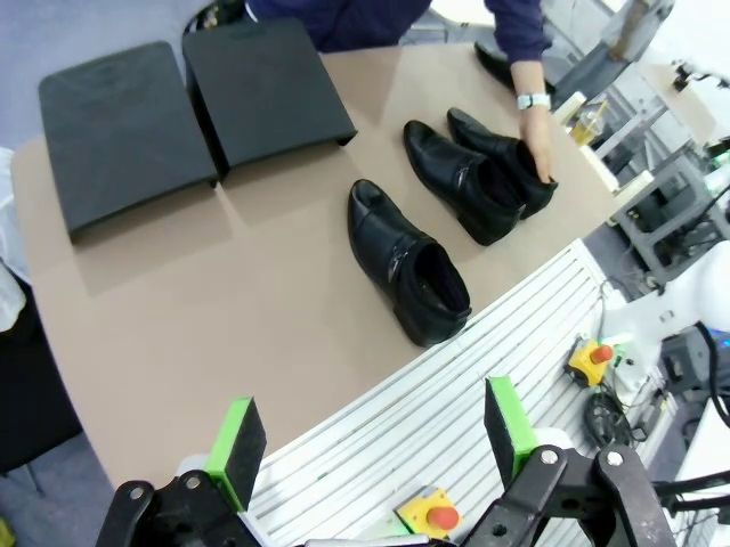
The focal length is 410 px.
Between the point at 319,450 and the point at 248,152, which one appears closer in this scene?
the point at 248,152

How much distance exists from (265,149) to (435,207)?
0.997ft

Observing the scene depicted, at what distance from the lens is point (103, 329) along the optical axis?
436 millimetres

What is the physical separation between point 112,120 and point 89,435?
400 mm

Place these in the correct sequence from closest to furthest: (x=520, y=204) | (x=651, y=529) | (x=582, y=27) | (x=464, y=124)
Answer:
(x=651, y=529) < (x=520, y=204) < (x=464, y=124) < (x=582, y=27)

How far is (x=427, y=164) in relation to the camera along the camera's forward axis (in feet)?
2.269

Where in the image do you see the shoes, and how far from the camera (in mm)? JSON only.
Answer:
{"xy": [411, 264], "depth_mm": 522}

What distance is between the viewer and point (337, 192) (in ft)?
2.089

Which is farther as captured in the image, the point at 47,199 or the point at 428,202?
the point at 428,202

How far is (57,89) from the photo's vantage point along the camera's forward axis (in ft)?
1.345

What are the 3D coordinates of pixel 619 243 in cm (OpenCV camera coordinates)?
(163.7, -24.9, 237.2)

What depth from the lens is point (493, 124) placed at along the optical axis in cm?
86.5

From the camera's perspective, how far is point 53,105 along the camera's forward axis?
1.329ft

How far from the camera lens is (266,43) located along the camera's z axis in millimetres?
573

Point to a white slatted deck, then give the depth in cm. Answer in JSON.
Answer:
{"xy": [456, 400], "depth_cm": 71.8}

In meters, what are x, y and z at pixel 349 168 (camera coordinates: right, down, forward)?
(-0.034, -0.187, 0.665)

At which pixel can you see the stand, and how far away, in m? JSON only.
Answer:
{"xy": [267, 90], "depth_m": 0.562}

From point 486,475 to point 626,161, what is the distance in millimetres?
2403

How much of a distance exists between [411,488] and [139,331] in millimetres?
482

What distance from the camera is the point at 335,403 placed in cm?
50.7
